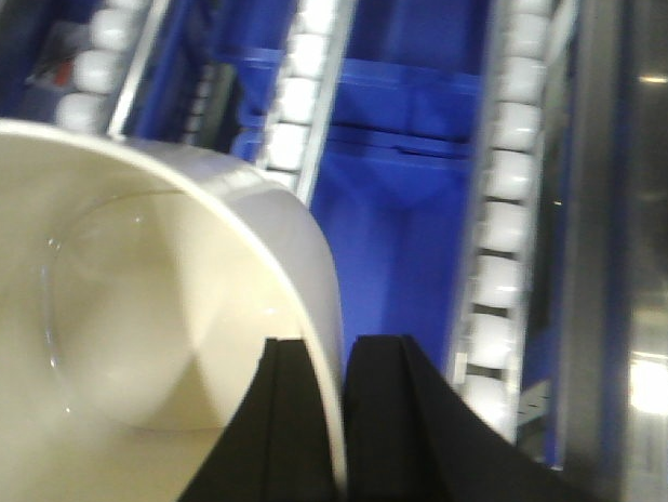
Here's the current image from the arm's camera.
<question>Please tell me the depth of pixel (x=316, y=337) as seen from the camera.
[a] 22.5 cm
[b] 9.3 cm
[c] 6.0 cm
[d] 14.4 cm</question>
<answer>[b]</answer>
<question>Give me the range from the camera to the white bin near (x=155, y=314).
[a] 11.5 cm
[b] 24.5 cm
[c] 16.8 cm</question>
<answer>[c]</answer>
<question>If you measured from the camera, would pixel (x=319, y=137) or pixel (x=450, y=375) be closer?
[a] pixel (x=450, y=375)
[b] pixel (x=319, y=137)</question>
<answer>[a]</answer>
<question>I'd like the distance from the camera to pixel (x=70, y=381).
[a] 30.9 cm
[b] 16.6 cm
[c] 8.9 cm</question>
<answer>[b]</answer>
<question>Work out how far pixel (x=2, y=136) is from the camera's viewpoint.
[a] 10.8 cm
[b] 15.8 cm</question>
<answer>[a]</answer>
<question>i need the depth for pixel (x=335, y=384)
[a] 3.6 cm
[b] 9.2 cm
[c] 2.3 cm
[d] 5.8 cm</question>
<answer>[b]</answer>
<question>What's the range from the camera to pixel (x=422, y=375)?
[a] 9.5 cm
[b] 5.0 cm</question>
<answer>[a]</answer>
